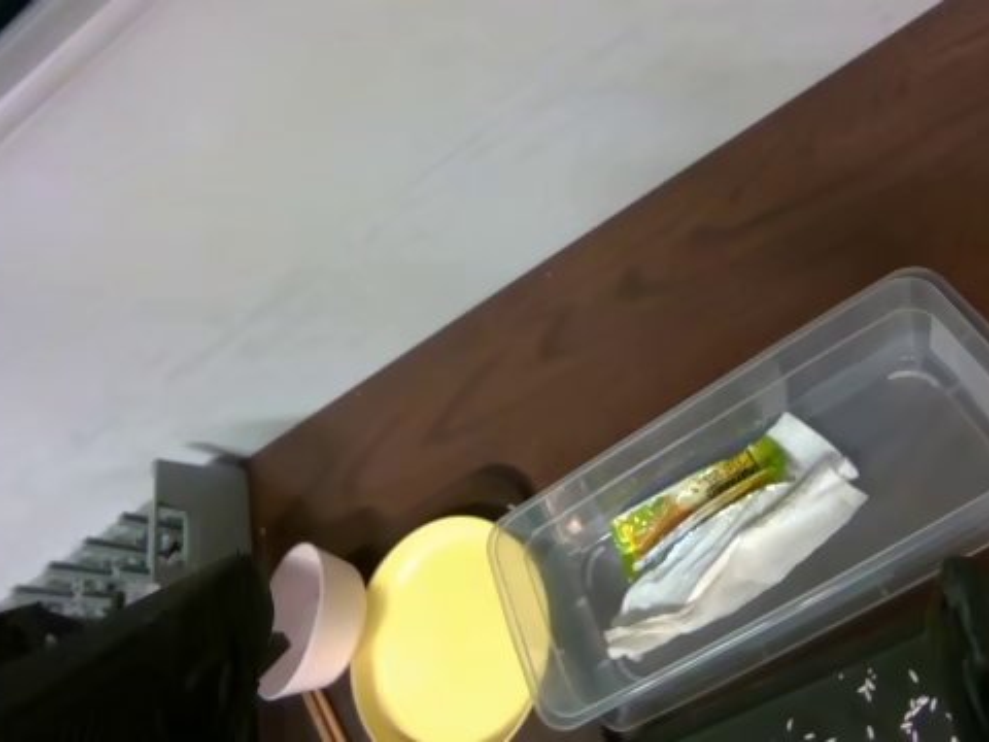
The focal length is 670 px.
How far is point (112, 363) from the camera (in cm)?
57.5
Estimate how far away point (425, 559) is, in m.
0.567
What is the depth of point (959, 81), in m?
0.519
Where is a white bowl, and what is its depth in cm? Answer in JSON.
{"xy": [316, 586], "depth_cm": 54.5}
